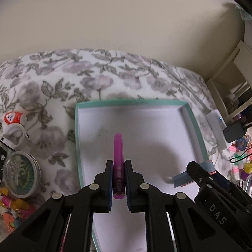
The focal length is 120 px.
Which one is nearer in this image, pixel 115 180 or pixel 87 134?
pixel 115 180

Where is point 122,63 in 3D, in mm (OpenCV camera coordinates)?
(-6, -166, 287)

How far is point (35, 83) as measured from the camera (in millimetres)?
200

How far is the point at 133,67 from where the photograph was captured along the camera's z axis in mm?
289

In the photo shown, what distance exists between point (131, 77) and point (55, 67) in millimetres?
193

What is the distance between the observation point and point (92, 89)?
0.225 metres

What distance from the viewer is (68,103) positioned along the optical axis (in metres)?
0.199

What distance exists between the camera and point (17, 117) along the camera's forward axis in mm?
144

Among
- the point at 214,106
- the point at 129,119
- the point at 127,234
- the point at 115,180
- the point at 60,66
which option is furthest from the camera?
the point at 214,106

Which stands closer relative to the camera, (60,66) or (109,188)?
(109,188)

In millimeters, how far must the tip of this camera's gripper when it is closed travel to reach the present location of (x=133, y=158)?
60

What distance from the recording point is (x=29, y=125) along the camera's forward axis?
0.163 metres

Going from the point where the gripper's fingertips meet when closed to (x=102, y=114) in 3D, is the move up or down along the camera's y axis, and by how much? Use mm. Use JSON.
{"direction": "up", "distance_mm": 62}

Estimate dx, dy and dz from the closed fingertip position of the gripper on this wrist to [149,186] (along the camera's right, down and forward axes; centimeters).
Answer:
(2.7, 0.0, -5.2)

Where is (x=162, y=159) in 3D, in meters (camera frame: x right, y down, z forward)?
(0.063, 0.057, 0.194)

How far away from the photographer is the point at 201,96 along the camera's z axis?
326 millimetres

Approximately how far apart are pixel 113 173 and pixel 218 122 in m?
0.308

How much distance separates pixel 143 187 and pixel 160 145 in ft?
0.464

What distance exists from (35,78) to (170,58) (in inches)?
16.64

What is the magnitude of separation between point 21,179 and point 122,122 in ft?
0.618

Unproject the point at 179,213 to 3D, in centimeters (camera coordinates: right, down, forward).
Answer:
(3.3, 5.0, 5.1)

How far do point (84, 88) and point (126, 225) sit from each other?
258 mm

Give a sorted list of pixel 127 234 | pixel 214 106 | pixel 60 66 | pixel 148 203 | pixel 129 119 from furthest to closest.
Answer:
pixel 214 106 → pixel 60 66 → pixel 129 119 → pixel 127 234 → pixel 148 203

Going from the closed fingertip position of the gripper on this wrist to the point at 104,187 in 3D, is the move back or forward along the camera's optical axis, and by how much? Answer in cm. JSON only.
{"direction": "back", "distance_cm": 5.1}

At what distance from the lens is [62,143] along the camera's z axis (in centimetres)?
16.7

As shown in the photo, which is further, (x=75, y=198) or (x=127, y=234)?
(x=127, y=234)

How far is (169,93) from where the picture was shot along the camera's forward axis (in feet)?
0.910
